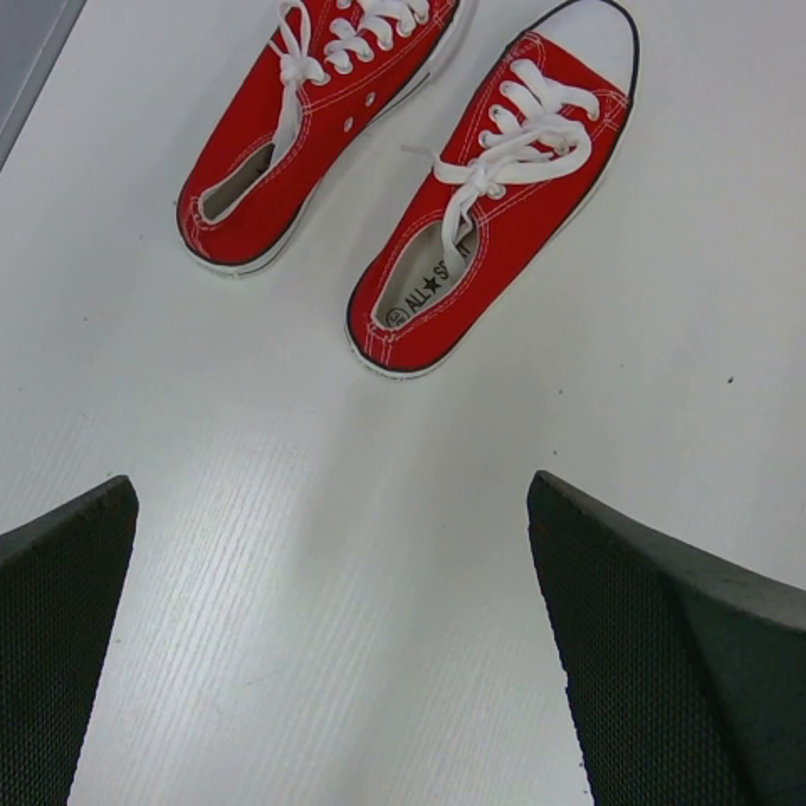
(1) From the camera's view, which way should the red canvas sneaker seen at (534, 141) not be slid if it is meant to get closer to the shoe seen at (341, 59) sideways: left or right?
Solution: Right
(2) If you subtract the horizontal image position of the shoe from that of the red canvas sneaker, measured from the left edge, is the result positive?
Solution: Yes
